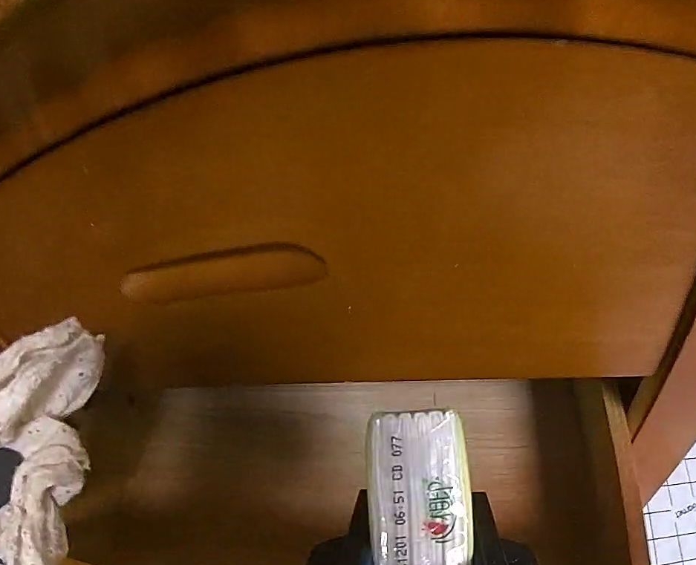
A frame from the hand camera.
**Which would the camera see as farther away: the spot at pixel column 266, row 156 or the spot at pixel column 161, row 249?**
The spot at pixel column 161, row 249

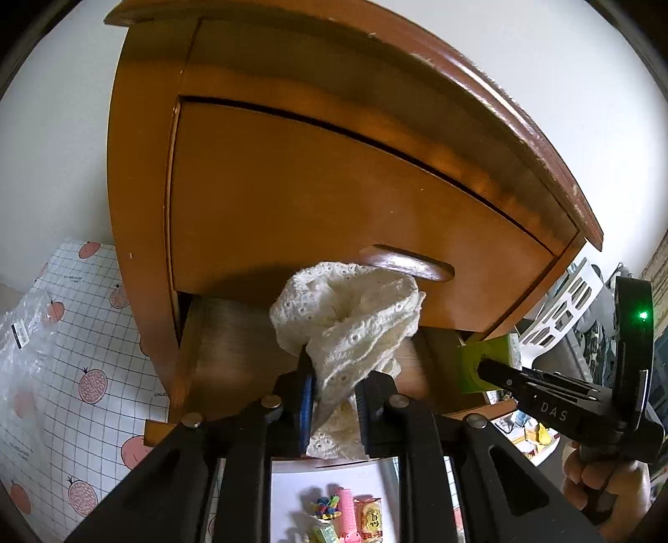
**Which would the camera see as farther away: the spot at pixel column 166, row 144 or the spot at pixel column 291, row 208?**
The spot at pixel column 291, row 208

